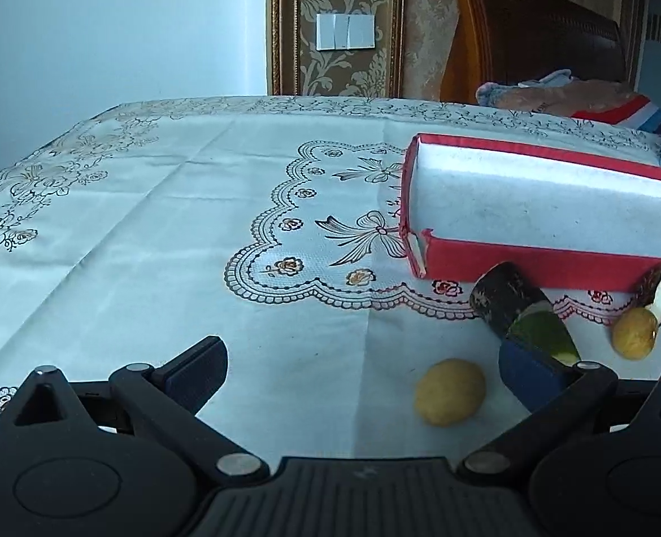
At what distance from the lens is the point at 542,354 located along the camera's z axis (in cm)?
11.1

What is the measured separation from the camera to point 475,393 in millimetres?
161

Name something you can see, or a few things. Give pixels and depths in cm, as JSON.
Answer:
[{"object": "carved wooden headboard", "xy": [533, 33], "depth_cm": 127.5}]

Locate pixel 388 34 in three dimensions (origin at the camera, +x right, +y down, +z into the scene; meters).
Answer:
(0.147, -0.615, 0.989)

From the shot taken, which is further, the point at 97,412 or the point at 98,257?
the point at 98,257

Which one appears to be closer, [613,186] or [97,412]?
[97,412]

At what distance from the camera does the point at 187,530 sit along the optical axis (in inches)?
1.85

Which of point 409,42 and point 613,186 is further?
point 409,42

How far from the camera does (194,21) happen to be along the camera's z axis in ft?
2.47

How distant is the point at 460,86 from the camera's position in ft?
3.90

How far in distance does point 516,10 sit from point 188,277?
1493 millimetres

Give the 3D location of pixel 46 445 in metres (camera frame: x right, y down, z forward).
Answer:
(-0.051, 0.032, 0.058)

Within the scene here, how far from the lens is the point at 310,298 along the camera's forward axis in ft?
0.79

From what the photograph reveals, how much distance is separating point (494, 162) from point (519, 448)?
0.36 meters

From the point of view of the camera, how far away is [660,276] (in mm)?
191

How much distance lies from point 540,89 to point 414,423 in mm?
1355

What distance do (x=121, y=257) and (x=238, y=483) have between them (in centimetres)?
25.2

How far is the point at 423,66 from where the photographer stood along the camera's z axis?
1.17m
